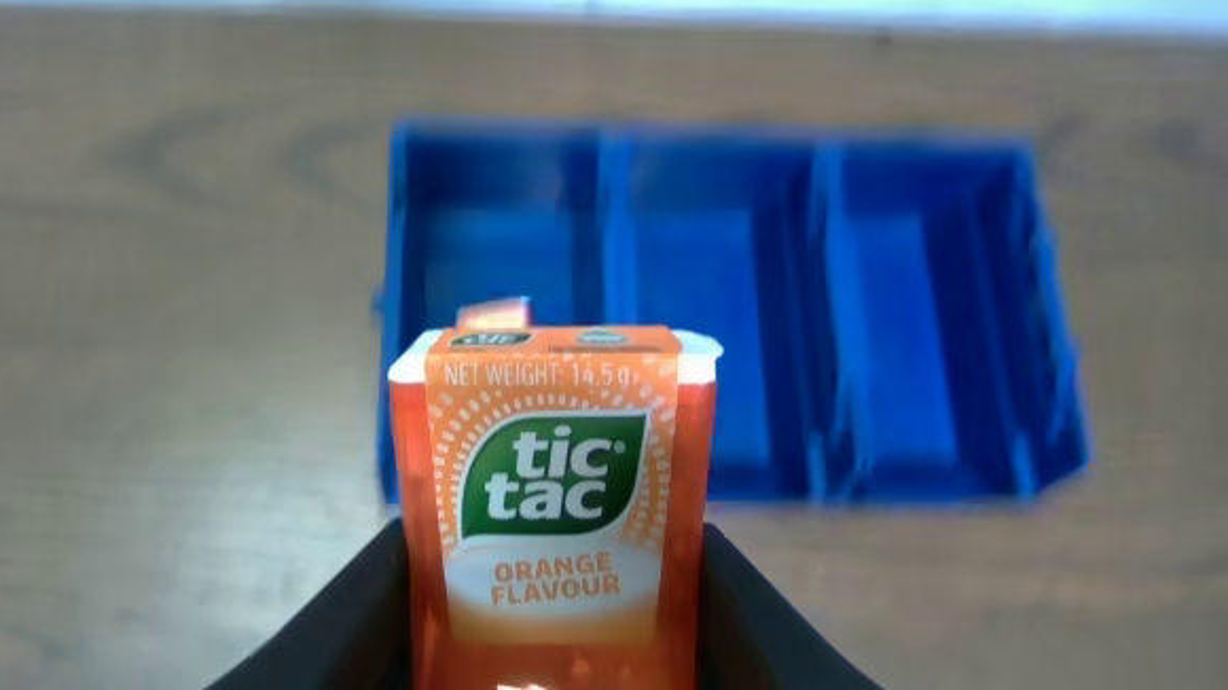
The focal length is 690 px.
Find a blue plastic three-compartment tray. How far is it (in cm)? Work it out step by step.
Position in the image: (1032, 331)
Edges: (377, 311), (1066, 311)
Size in pixels = 1066 - 377 = 689 px
Actual size ≈ 30.1 cm
Distance from the camera = focal length · actual size / size in pixels = 690 · 30.1 / 689 = 30.1 cm
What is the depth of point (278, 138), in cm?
38.4
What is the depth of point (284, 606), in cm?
32.2
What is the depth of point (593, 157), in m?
0.321
